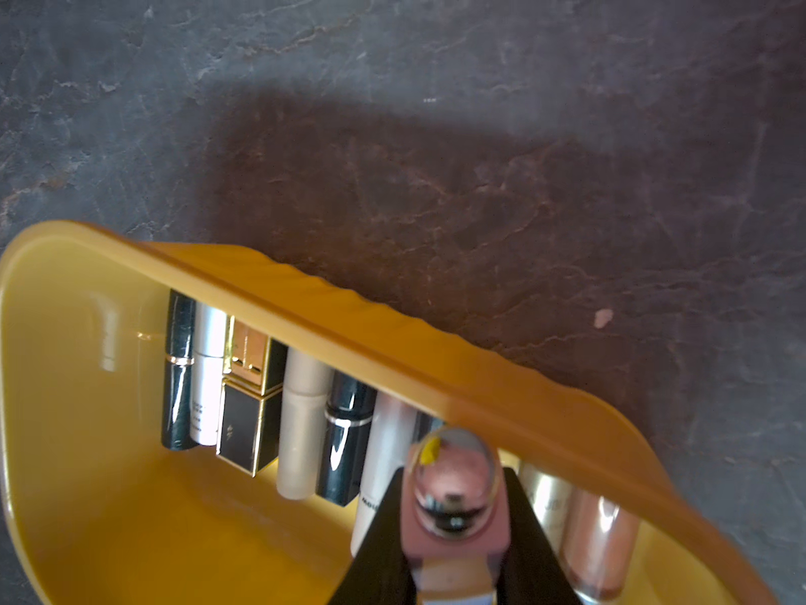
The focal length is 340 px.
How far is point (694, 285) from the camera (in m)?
0.113
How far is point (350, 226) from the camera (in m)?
0.145
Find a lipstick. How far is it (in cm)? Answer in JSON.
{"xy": [351, 402], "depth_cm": 13.4}
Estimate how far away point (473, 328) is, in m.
0.137
